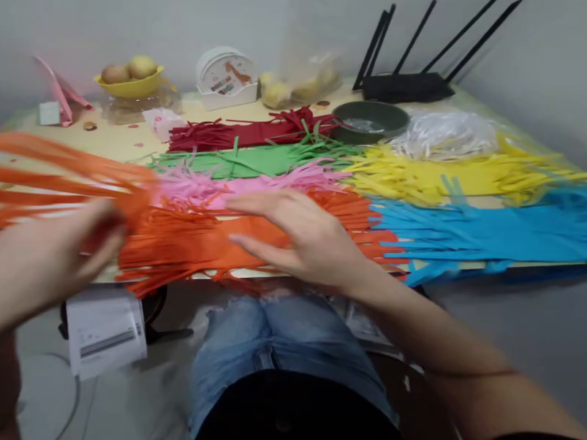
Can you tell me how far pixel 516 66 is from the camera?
33.71 inches

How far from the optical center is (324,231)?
19.2cm

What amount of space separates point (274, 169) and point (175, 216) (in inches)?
10.14

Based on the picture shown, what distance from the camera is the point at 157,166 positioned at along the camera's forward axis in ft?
1.562

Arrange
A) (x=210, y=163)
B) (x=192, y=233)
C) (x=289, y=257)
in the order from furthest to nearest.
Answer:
(x=210, y=163) → (x=192, y=233) → (x=289, y=257)

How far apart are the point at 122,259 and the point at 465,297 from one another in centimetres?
117.2

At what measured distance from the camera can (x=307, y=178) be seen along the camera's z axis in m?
0.483

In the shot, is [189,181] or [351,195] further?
[351,195]

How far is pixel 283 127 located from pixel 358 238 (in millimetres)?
417

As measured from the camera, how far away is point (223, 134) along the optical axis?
556 millimetres

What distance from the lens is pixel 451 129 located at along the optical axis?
540mm

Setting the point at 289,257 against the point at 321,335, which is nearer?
the point at 289,257

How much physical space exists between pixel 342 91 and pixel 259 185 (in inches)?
21.41

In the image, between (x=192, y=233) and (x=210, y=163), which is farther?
(x=210, y=163)

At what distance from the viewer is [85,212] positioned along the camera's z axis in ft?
0.410

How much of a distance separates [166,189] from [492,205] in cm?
62.2

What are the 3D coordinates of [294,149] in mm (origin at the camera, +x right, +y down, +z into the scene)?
(0, -222, 565)

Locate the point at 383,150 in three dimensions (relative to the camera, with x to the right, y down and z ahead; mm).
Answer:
(173, -191, 544)

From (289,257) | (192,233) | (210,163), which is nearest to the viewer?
(289,257)

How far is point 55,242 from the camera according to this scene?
0.111 metres

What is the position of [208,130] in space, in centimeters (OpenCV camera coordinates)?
(-21.8, -31.9, 56.4)

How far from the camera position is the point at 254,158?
1.768ft

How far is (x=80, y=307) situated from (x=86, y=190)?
66.4cm
